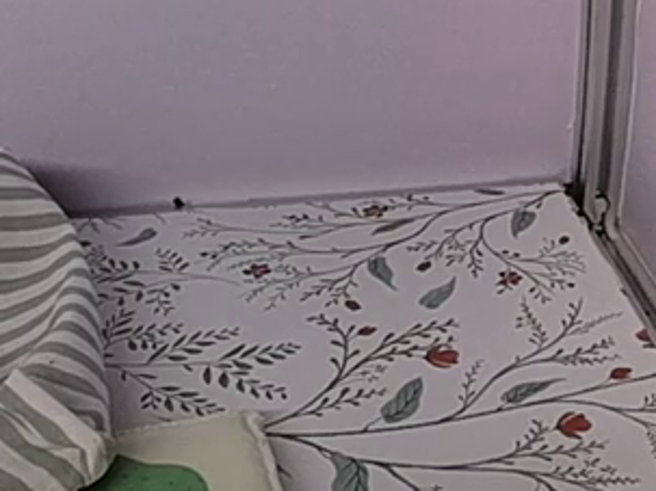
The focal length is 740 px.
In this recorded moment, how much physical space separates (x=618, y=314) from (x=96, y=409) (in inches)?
10.05

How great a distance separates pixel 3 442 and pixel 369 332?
0.615 feet

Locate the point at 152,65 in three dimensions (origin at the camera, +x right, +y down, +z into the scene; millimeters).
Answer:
(-119, -119, 479)

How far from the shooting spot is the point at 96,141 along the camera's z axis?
0.507 meters

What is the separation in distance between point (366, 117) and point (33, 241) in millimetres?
238

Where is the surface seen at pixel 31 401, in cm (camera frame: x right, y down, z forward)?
(-11.0, 5.9, 25.6)

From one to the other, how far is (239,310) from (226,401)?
0.069m

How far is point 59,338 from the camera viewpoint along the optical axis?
308mm

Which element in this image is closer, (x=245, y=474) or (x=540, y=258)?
(x=245, y=474)

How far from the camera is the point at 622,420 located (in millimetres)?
300

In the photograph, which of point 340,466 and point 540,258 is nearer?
point 340,466

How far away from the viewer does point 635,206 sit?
482 millimetres

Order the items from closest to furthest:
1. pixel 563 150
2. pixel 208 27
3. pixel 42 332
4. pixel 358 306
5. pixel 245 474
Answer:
pixel 245 474 < pixel 42 332 < pixel 358 306 < pixel 208 27 < pixel 563 150

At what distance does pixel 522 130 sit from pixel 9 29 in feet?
1.210

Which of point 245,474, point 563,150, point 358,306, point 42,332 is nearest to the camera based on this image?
point 245,474

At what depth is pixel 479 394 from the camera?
32.5cm

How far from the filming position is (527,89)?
494 mm

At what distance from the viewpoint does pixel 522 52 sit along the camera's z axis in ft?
1.573

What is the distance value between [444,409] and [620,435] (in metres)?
0.078

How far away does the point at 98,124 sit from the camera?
0.499m

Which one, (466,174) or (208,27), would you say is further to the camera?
(466,174)

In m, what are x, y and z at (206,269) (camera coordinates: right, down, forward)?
(-0.071, 0.014, 0.429)

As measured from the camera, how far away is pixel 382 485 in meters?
0.287
